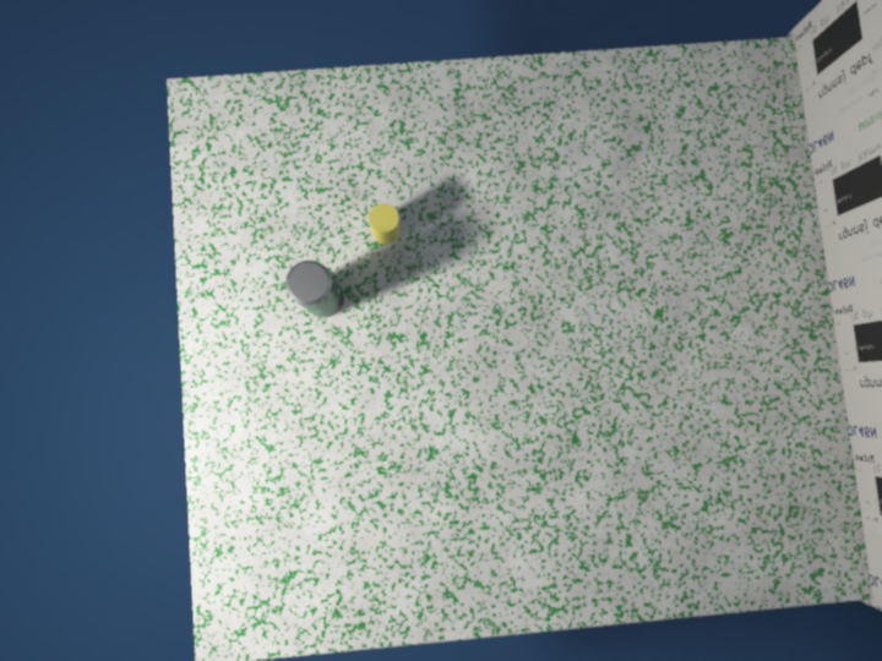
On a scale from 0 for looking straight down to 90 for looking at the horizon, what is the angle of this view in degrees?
6 degrees.
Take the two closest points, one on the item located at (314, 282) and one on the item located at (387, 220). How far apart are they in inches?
3.1 inches.
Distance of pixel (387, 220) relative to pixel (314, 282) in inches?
5.4 inches.
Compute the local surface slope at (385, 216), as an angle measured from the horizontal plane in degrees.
0 degrees.
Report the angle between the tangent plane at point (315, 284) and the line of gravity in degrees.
90 degrees.
